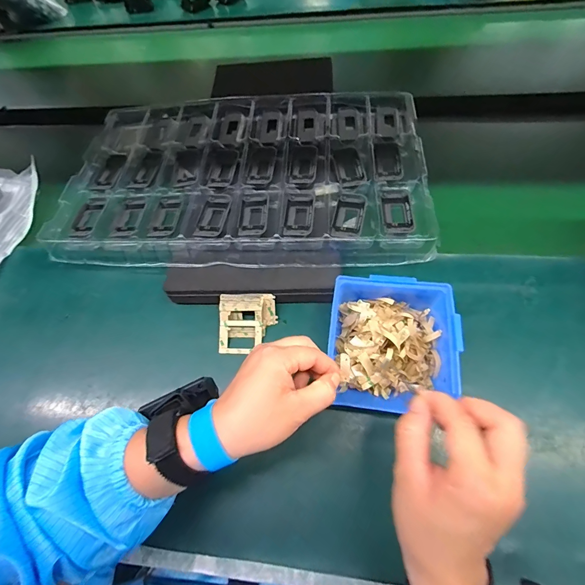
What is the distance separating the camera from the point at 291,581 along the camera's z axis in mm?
300

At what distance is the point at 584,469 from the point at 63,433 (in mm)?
471

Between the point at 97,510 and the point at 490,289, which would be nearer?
the point at 97,510

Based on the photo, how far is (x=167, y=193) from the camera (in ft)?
1.53

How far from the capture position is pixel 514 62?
2.607 feet

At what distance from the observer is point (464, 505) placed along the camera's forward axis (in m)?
0.19

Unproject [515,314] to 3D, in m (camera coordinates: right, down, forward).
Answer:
(0.262, 0.026, 0.388)

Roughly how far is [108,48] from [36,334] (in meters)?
0.74

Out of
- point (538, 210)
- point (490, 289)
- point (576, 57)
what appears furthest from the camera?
point (576, 57)

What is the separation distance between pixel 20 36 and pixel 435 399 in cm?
109.1

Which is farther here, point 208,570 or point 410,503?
point 208,570

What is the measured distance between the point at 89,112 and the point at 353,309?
2.290ft

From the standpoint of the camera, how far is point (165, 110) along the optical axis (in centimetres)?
56.3

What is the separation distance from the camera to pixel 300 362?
0.27 meters

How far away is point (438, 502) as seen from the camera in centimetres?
19.9

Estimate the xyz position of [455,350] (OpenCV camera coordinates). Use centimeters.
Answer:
(15.9, 5.6, 32.2)

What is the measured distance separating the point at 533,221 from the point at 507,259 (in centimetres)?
8.3

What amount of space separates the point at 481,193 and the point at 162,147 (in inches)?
18.48

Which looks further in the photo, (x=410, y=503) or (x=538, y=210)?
(x=538, y=210)

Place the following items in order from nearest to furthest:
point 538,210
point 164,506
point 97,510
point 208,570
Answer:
1. point 97,510
2. point 164,506
3. point 208,570
4. point 538,210

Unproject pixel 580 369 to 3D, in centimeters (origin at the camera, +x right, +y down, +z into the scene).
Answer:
(31.5, 8.4, 36.1)

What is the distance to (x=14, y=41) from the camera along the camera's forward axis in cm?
73.9

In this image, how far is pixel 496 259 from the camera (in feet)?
1.36
